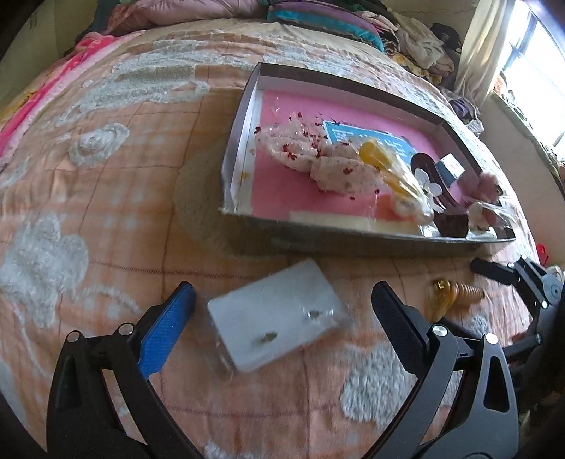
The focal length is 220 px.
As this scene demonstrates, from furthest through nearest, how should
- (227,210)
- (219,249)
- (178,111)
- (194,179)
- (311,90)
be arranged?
(311,90) > (178,111) > (194,179) > (219,249) > (227,210)

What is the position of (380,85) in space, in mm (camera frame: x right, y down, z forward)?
(209, -295, 358)

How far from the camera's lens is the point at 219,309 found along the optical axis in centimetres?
9.4

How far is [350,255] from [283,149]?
0.251 feet

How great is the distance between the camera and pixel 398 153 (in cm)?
20.5

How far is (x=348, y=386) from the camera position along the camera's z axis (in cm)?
9.4

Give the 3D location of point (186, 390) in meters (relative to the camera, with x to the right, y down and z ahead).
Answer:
(-0.048, 0.084, 0.079)

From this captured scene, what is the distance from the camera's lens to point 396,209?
0.151 metres

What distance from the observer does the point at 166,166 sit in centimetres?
14.5

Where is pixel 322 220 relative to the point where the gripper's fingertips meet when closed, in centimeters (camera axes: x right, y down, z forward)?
(2.7, -3.8, 1.3)

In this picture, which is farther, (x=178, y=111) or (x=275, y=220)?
(x=178, y=111)

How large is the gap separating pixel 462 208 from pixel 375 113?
18.2 centimetres

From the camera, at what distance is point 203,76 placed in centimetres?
23.2

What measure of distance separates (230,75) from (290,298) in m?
0.284

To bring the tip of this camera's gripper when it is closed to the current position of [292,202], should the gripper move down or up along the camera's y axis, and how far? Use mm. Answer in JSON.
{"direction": "up", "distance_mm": 50}

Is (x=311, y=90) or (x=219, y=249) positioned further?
(x=311, y=90)

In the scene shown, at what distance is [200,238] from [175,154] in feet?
0.260

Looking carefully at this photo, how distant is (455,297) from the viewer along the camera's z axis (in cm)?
11.9

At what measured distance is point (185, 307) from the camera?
94 mm

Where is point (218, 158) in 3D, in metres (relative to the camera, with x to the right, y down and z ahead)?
(-0.049, -0.052, 0.158)

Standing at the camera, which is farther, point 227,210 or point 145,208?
point 145,208

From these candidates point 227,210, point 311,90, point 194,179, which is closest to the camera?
point 227,210

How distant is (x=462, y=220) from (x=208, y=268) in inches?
7.40

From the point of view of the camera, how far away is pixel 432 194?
14.4 cm

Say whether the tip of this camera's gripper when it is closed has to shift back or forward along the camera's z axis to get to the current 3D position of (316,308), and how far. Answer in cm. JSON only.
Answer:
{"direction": "back", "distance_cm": 2.6}

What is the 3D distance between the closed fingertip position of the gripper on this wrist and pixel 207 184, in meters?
0.082

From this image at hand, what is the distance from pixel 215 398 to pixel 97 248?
115 millimetres
